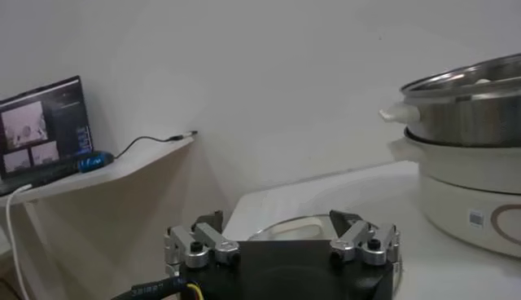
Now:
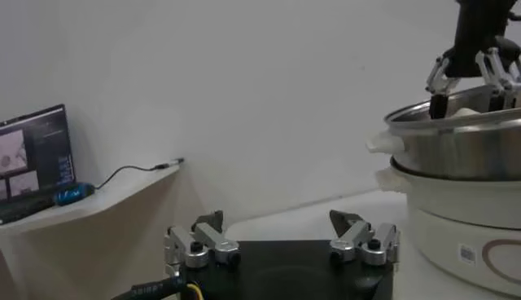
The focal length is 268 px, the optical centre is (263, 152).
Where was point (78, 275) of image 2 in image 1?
[99, 240]
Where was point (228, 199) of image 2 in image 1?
[240, 170]
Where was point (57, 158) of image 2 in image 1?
[75, 129]
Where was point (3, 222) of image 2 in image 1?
[32, 186]
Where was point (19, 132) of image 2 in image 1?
[38, 103]
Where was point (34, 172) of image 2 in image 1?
[54, 142]
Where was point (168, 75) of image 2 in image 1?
[181, 46]
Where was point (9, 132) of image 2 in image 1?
[28, 103]
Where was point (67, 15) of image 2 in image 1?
out of view
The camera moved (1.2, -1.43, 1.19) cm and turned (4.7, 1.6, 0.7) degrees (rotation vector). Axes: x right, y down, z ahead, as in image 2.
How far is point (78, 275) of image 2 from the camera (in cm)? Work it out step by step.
Match in image 1: (99, 240)
Lens distortion: small
Without the rotation = (99, 240) rotated by (-4.7, -1.6, -0.7) degrees = (84, 269)
Shift in x = 84 - 78 = 6 px, too small to triangulate
Estimated depth ≈ 86.2 cm
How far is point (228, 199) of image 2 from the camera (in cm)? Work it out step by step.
Match in image 1: (240, 170)
Lens distortion: small
Without the rotation = (240, 170) rotated by (-4.7, -1.6, -0.7) degrees = (233, 193)
Shift in y = 193 - 199 = -6 px, too small to triangulate
Estimated depth ≈ 77.2 cm
